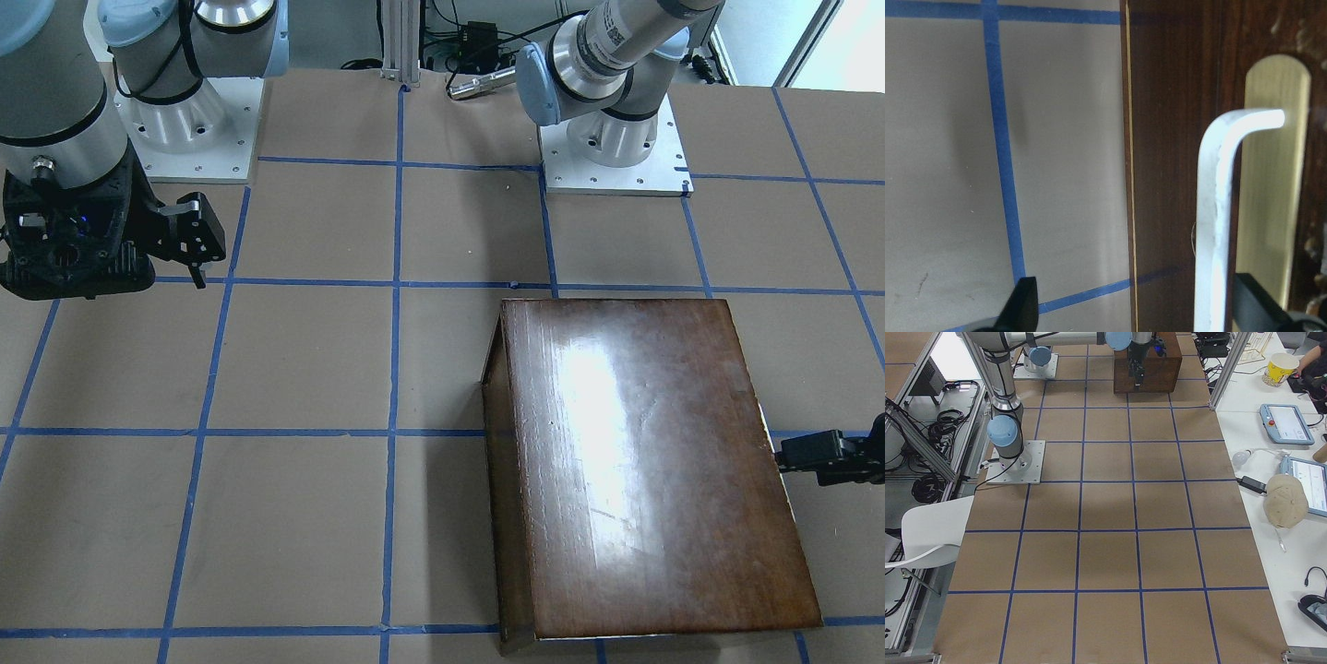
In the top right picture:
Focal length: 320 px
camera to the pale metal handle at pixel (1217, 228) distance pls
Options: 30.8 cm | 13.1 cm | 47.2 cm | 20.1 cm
13.1 cm
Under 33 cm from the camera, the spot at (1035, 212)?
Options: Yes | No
Yes
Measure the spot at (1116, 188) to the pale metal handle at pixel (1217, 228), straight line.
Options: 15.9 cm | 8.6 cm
15.9 cm
